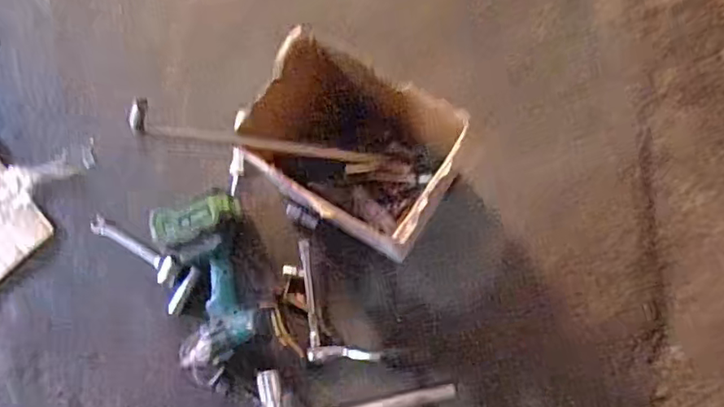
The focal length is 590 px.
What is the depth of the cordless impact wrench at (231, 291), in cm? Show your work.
Edges: (194, 199), (230, 355)
Real span across the line of sight ≈ 26.1 cm
Apparent span = √((230 − 194)² + (355 − 199)²) = 160 px
Depth = focal length × real span ÷ apparent span = 590 × 26.1 ÷ 160 = 96.2 cm
